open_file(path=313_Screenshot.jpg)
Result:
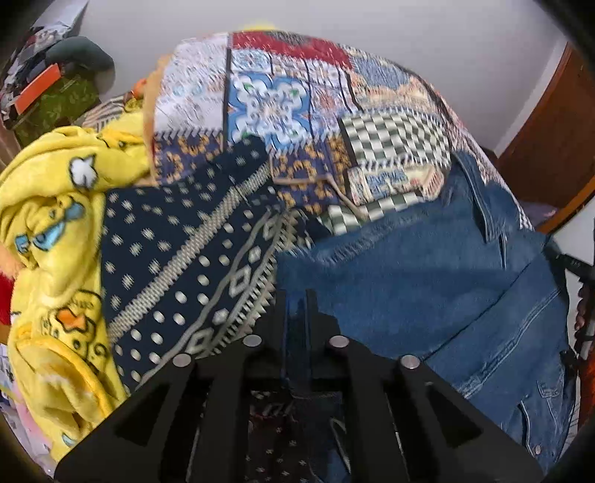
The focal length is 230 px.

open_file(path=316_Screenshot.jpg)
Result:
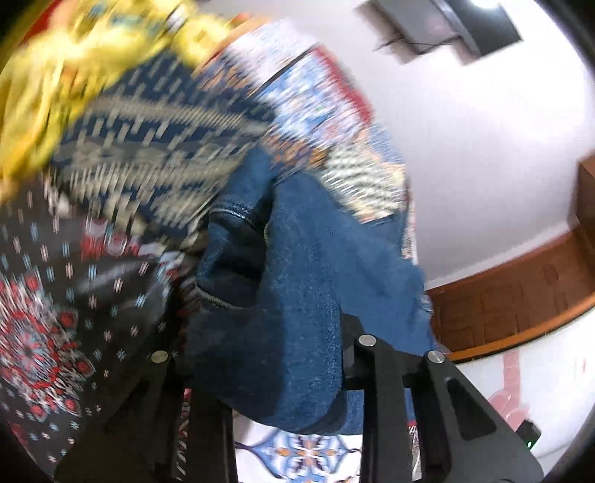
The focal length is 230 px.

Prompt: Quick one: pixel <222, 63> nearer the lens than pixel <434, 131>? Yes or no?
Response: Yes.

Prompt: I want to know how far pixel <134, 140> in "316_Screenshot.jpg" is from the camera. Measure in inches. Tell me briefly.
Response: Roughly 5.6 in.

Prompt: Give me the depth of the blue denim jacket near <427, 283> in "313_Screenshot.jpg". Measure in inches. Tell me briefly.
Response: Estimated at 6.4 in.

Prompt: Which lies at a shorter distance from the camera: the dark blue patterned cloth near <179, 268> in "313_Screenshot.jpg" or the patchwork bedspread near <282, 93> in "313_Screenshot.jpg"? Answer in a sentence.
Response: The nearer one is the dark blue patterned cloth.

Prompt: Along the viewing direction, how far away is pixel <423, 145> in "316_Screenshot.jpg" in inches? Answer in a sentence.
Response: It's roughly 45.1 in from the lens.

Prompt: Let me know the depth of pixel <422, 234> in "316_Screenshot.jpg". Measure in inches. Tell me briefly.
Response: Estimated at 66.0 in.

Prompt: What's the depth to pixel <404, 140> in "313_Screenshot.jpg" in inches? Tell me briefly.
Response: 10.3 in from the camera.

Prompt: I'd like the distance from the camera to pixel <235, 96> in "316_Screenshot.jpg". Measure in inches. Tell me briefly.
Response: Roughly 10.9 in from the viewpoint.

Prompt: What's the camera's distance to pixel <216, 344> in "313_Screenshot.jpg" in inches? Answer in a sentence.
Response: That's 5.9 in.

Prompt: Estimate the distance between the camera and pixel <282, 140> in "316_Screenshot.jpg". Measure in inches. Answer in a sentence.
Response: It's roughly 13.6 in from the lens.

